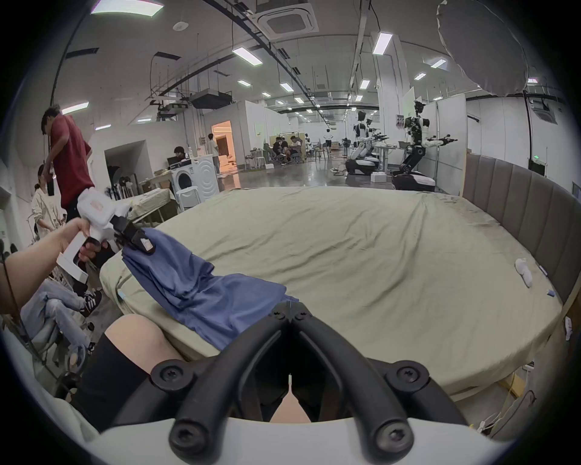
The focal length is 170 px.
Question: What is the depth value of the point at column 202, row 149 in m? A rough figure will do.
Answer: 6.7

Question: Estimate the camera's range to the point at column 213, row 191. Use m. A rough figure will do.
Answer: 2.9

Question: More than 0.55 meters between the camera and the point at column 321, row 312? (Y/N)
Answer: N

Question: Estimate the distance between the camera and the point at column 331, row 256. Use m. A rough figure will do.
Answer: 0.5

Question: Of the two, the point at column 358, row 125 and the point at column 299, row 121, which one is farther back?
Answer: point at column 299, row 121

